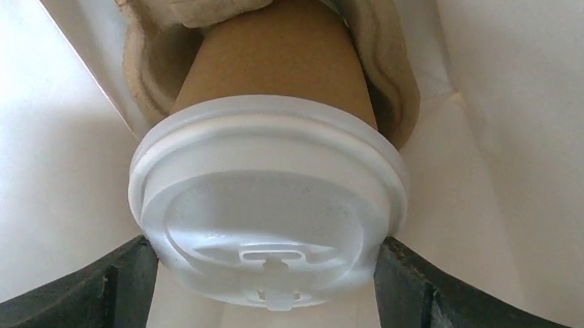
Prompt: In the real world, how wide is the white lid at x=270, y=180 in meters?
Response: 0.082 meters

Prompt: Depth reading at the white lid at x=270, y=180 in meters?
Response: 0.113 meters

